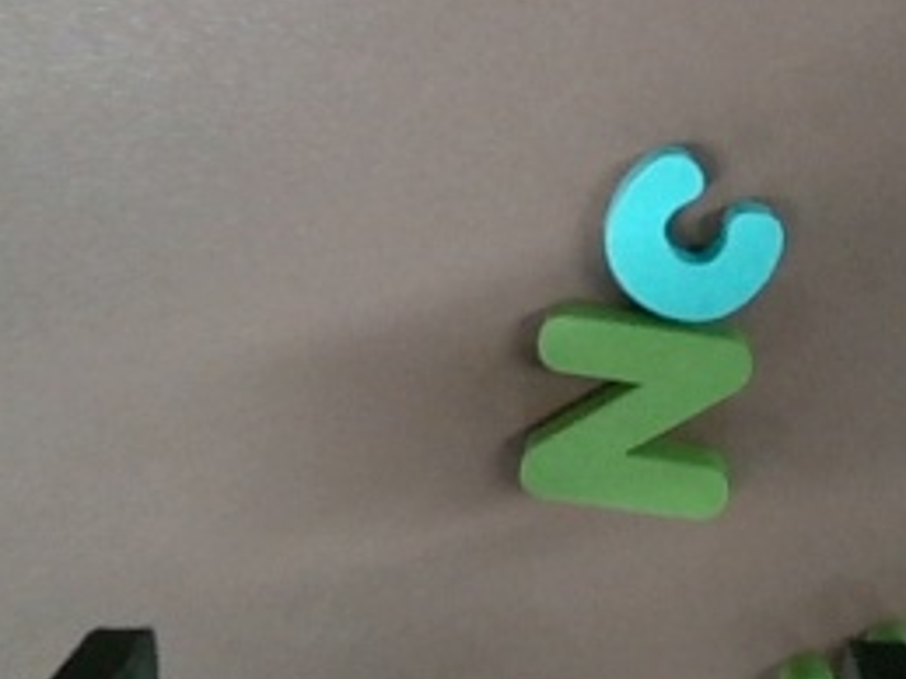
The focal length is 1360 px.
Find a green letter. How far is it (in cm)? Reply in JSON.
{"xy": [599, 453], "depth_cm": 20.5}
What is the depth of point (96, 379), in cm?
21.0
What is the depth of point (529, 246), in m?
0.20
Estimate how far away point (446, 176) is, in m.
0.20
